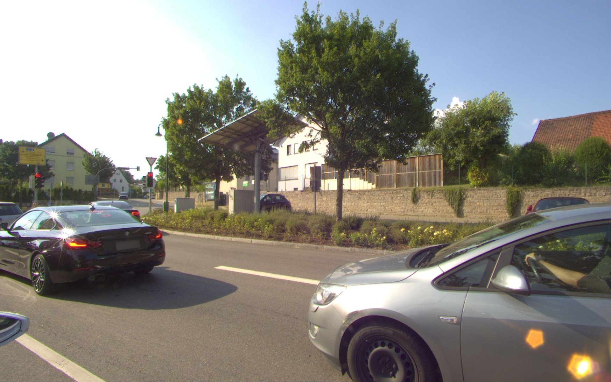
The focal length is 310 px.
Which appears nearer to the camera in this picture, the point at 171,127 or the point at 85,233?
the point at 85,233

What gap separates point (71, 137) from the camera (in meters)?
60.0

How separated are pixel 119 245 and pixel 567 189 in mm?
20902

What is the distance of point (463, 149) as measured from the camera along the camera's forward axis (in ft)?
62.8

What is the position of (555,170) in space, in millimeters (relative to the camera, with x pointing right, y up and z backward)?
(14621, 1468, -18334)

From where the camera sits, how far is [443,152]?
74.3ft

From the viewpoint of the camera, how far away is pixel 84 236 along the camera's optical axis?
4.84 m

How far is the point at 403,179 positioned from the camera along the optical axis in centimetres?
2678

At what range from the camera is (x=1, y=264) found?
259 inches

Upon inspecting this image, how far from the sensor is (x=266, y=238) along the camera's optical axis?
10.8 meters

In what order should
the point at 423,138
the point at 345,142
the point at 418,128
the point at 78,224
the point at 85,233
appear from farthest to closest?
1. the point at 345,142
2. the point at 423,138
3. the point at 418,128
4. the point at 78,224
5. the point at 85,233

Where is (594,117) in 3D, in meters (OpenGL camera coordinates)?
(31.09, 8.20, -33.59)

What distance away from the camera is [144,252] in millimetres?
5494

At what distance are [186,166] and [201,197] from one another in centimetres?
3146

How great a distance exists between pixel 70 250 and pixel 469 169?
23.4m

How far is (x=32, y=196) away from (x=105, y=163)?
1111cm

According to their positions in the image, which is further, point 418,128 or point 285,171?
point 285,171

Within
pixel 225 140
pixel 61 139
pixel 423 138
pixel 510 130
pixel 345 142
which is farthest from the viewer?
pixel 61 139

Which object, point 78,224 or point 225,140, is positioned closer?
point 78,224

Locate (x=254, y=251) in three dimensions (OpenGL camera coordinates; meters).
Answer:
(-1.50, -1.54, -9.21)

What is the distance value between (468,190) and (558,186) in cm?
464

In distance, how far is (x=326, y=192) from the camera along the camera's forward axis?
30.6 metres

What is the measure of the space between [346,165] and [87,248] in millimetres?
9166
